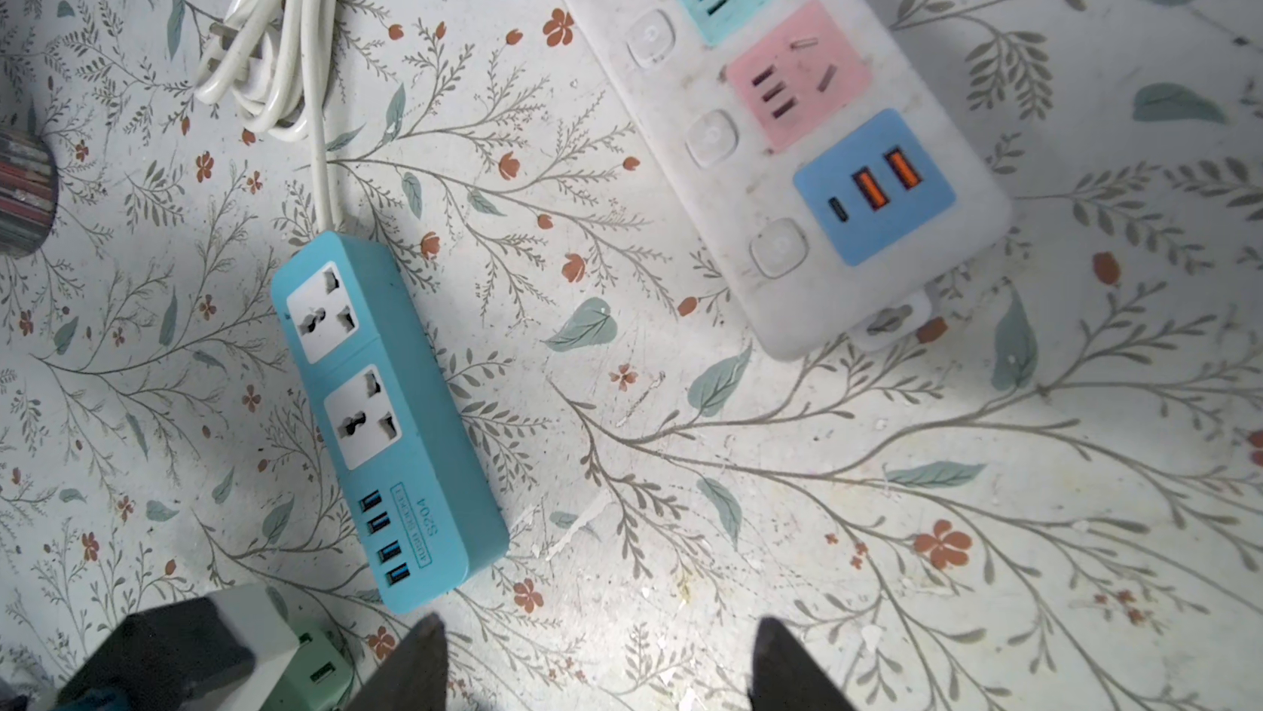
To pass between the blue power strip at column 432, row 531 and the plug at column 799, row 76 without going around either, which side of the plug should the fingers skim past, left or right? -> left
Should a rope on the blue power strip be pulled leftwards to centre it in the frame? -> no
